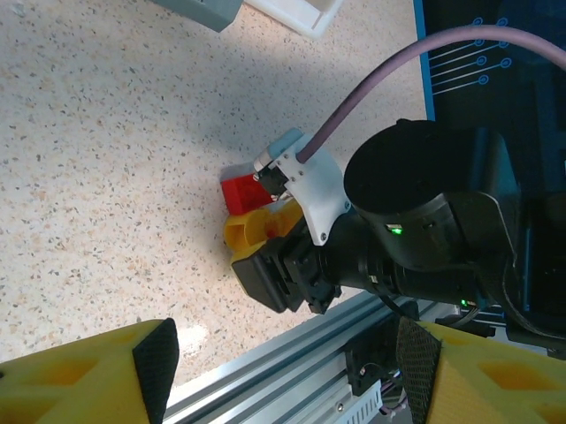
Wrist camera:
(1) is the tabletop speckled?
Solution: Yes, it is.
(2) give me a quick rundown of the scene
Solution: A black robot arm with a small gripper is reaching over a speckled tabletop, next to a yellow object and a red block. Two yellow and black fingers show at the bottom corners, and there's metal rail along the lower edge of the table. Parts of a grey object and a white tray-like object are at the top.
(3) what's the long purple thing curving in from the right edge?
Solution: It's a cable running to the black robot arm.
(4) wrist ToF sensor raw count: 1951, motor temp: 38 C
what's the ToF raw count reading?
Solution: The ToF raw count is 1951.
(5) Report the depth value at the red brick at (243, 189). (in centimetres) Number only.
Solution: 30.9
